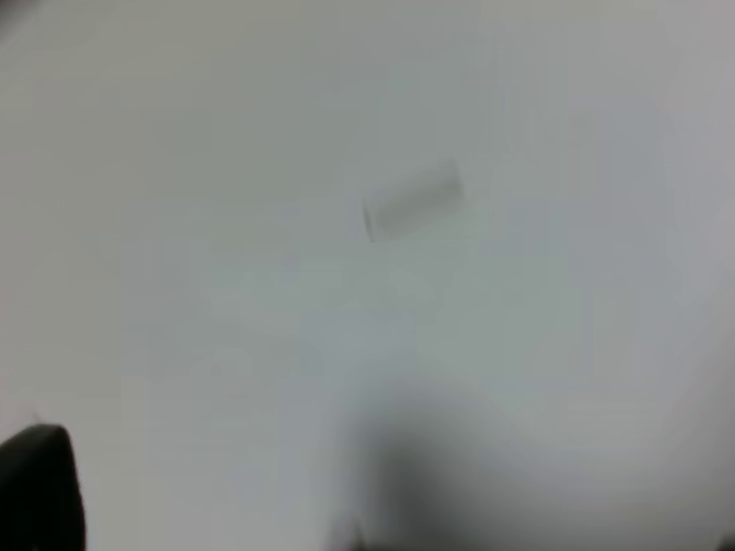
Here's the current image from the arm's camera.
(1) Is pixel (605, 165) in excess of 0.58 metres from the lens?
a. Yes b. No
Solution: b.
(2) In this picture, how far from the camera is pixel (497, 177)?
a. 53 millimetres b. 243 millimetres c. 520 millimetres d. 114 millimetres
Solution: b.
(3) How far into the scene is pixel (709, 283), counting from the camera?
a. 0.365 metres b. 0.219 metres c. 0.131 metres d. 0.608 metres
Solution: b.
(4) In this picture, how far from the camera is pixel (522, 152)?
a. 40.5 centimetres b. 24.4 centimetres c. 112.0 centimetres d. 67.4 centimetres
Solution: b.
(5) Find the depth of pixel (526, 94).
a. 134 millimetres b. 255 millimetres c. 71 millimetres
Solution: b.
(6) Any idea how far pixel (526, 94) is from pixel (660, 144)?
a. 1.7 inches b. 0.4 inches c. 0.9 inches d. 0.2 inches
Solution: a.
